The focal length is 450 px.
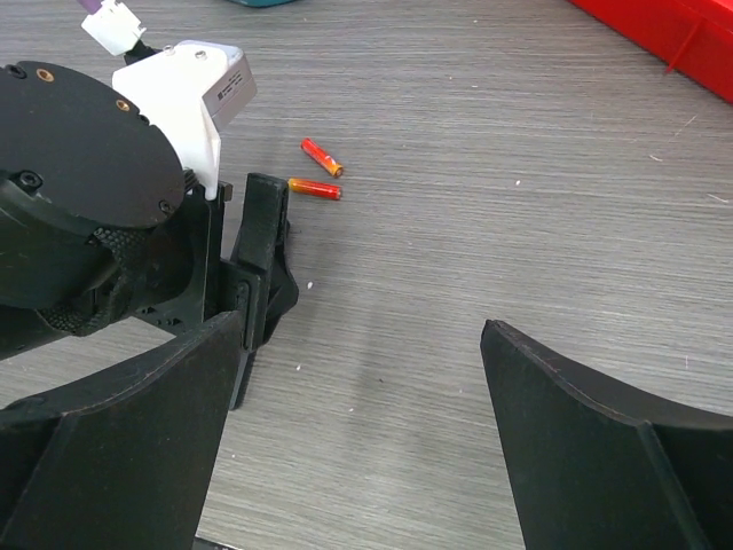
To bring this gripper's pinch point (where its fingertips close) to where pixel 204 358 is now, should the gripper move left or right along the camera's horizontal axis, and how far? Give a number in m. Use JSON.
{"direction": "left", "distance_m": 0.041}

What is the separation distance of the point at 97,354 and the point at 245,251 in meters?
0.210

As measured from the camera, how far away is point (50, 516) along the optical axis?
0.213ft

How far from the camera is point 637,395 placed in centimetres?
8.4

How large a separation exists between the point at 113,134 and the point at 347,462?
245 mm

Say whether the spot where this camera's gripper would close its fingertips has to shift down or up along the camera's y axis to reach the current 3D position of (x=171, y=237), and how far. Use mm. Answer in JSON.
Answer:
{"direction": "up", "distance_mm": 36}

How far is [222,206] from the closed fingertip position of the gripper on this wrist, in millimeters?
118

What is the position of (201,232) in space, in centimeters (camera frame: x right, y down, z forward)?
(-8.4, -2.1, 22.6)

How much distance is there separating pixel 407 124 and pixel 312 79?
0.325 ft

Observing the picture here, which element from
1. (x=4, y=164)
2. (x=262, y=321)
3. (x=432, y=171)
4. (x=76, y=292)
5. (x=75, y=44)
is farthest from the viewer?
(x=75, y=44)

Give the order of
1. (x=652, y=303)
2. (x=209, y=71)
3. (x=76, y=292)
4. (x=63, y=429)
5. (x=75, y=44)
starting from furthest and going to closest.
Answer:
(x=75, y=44) > (x=652, y=303) > (x=209, y=71) > (x=76, y=292) > (x=63, y=429)

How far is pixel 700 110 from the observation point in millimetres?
316

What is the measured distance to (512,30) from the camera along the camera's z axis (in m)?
0.363

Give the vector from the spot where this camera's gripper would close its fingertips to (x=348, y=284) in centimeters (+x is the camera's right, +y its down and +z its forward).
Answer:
(-1.2, -1.0, 18.6)

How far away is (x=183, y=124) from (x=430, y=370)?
21.2 centimetres

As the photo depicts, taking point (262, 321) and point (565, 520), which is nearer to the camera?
point (565, 520)

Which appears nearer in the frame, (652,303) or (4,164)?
(4,164)

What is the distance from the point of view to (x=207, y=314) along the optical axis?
24.2 cm

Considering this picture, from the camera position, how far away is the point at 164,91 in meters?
0.205

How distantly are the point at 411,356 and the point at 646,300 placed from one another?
0.522 feet

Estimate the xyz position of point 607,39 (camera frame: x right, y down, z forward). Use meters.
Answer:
(0.186, -0.183, 0.344)

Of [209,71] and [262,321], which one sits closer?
[209,71]

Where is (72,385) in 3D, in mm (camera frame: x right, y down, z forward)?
(-59, 22, 88)

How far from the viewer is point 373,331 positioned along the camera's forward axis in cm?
32.3

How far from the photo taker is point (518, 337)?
123 millimetres

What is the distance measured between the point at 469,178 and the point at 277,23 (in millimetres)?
240

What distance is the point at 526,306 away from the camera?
30.6 centimetres
